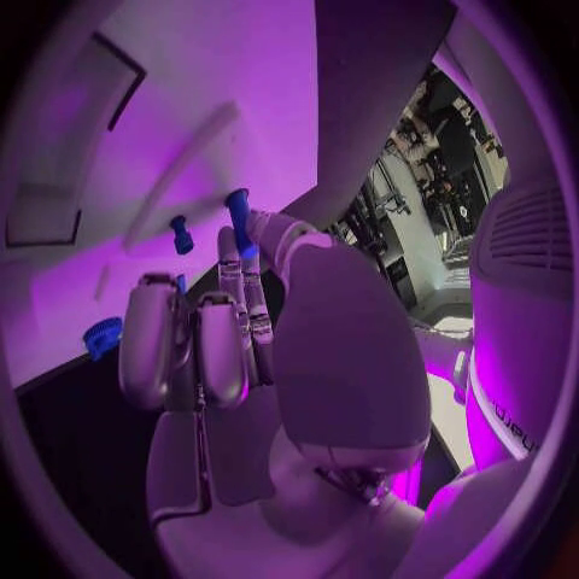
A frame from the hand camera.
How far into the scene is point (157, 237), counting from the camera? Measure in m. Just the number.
0.098
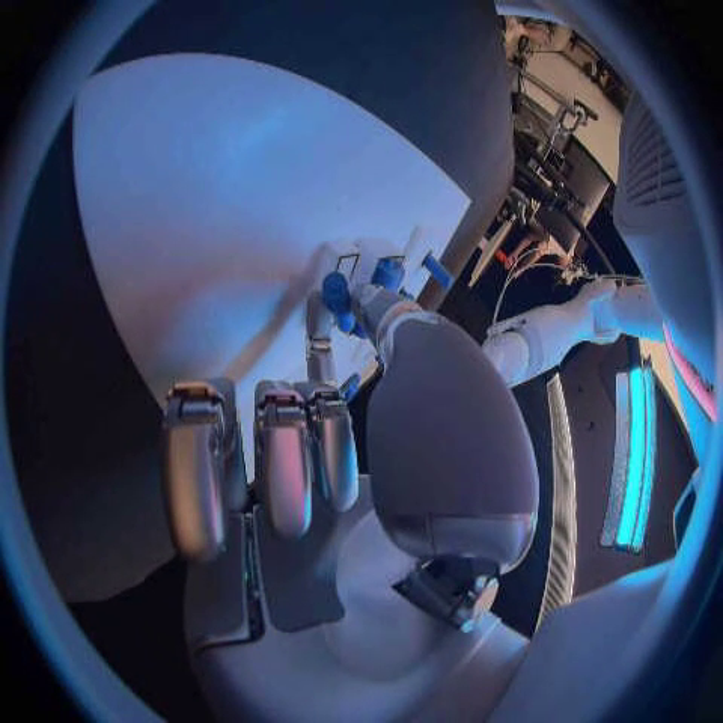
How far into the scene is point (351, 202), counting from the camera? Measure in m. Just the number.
0.111
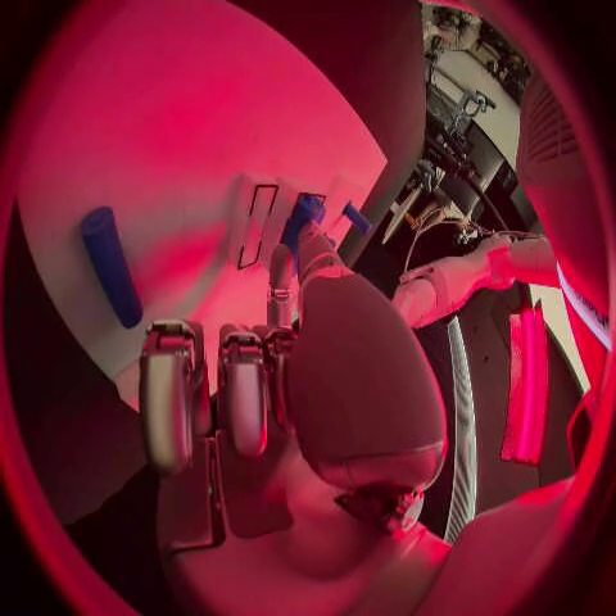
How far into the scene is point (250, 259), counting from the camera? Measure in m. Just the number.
0.131
